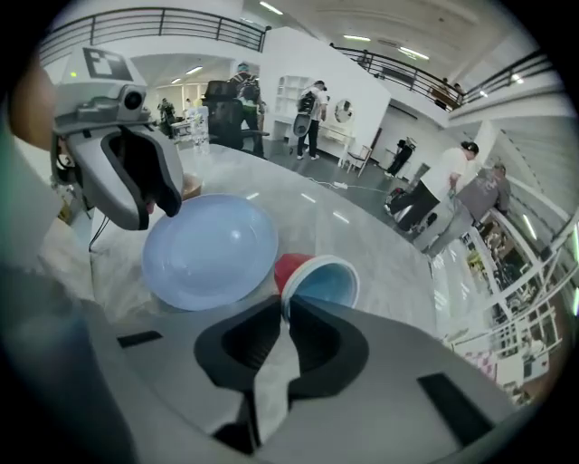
Estimate how far the spot at pixel (408, 225) lies from the blue plate at (209, 250) in the physical scene.
A) 1.589 m
B) 4.147 m
C) 2.567 m
C
Estimate how far the spot at pixel (407, 271) lies from the spot at pixel (264, 149) in the physical scene.
A) 5.099 m
B) 3.401 m
B
Estimate how far the spot at pixel (376, 299) lies from the spot at pixel (267, 195) in the physical scene.
A) 0.653 m
B) 0.380 m
C) 0.221 m
B
Estimate how far the spot at pixel (322, 142) lies from the spot at pixel (285, 193) in the physical scene.
A) 3.630 m
B) 5.747 m
A
Judge whether the blue plate at (209, 250) lies more than 0.6 m away from the camera.
A) Yes
B) No
B
Under 0.55 m from the camera, the spot at pixel (376, 299)?
A) Yes
B) No
A
Give the depth of the spot at pixel (408, 225) relative to the camera.
A) 0.882 m
B) 1.757 m
C) 0.222 m
D) 0.443 m
B
